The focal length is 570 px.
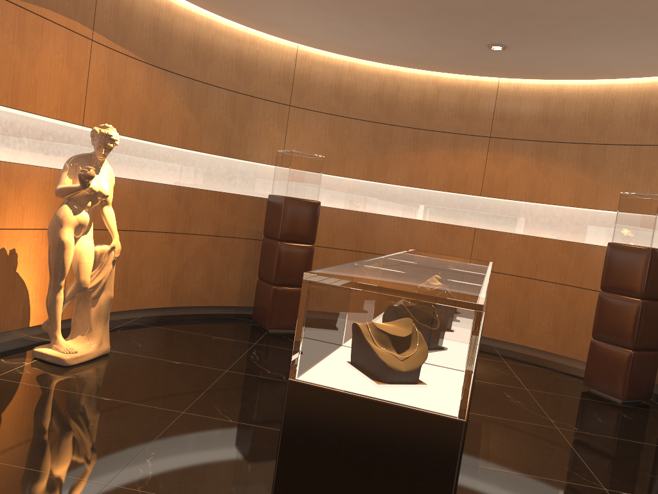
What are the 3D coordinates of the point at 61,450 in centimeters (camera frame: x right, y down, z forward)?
(-140, 107, 298)

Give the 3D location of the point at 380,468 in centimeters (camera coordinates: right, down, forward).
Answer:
(17, 73, 188)

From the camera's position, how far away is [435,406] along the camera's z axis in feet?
5.99

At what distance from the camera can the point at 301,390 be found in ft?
6.39

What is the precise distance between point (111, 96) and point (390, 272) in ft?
13.1

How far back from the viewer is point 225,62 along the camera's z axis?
6.37 m

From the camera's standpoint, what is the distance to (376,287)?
1.87m

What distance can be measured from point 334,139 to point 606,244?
343 cm

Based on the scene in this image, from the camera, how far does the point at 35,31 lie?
14.4 feet

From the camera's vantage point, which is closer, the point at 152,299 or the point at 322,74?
the point at 152,299

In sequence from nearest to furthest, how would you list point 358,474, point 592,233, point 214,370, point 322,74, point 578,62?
point 358,474
point 214,370
point 578,62
point 592,233
point 322,74

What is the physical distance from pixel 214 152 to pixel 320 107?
1.51 meters

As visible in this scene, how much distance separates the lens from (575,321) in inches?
262

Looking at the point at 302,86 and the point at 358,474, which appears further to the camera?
the point at 302,86

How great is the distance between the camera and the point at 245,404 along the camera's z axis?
401cm

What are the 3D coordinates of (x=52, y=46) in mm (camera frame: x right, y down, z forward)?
(-2215, -1603, 4563)

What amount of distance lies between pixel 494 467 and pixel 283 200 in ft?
11.6

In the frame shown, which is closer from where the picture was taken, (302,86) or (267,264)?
(267,264)

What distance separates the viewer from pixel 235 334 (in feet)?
19.5

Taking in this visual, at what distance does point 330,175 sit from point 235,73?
1.70 meters

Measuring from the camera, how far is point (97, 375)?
4.17m

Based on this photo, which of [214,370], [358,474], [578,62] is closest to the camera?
[358,474]

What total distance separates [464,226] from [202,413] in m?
4.58
